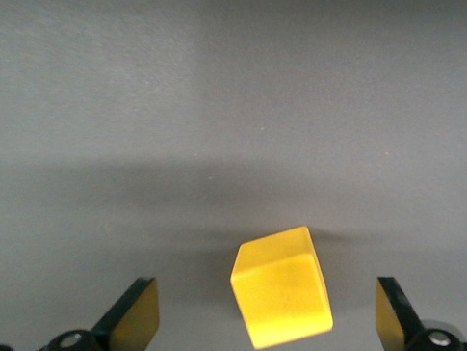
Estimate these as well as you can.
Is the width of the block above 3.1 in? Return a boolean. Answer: False
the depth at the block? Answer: I'd estimate 8.2 in.
